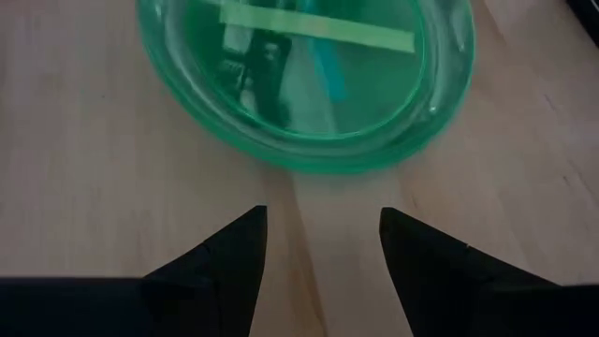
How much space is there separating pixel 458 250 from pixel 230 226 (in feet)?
0.20

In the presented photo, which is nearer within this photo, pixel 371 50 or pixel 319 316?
pixel 319 316

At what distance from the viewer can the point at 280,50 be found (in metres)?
0.14

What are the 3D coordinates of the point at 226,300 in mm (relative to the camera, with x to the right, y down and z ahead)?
(-16, 27, 63)

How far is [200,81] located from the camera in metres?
0.12

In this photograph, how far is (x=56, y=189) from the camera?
0.382ft

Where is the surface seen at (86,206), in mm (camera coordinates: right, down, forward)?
(-83, 13, 115)

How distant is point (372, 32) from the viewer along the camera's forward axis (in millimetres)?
144

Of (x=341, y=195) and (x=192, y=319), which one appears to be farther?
(x=341, y=195)

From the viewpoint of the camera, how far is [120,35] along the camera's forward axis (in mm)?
142

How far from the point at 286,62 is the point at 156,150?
0.07 m

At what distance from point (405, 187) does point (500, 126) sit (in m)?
0.06

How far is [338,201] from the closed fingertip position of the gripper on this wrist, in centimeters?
2.0

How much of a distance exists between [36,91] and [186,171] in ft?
0.25

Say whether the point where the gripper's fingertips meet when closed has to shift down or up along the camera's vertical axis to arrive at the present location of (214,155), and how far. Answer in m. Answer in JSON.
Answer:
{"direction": "up", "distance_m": 0.026}

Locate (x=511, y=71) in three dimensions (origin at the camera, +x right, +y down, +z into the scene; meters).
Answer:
(0.114, -0.055, 0.163)

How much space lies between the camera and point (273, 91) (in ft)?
0.43

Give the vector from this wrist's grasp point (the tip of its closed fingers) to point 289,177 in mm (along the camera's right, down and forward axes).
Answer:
(-15, -17, 19)

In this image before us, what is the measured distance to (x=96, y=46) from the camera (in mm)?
139

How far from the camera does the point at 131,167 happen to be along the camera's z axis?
0.12 metres

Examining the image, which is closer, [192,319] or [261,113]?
[192,319]

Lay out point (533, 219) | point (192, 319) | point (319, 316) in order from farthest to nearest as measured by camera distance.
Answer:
point (533, 219) → point (319, 316) → point (192, 319)

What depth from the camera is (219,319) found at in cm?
6.0

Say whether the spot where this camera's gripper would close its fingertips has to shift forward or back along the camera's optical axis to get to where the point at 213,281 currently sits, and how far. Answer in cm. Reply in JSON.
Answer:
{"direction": "back", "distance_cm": 5.1}

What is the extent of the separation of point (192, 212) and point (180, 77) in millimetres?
56

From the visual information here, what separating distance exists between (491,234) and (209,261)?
0.404 ft

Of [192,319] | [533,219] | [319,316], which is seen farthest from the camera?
[533,219]
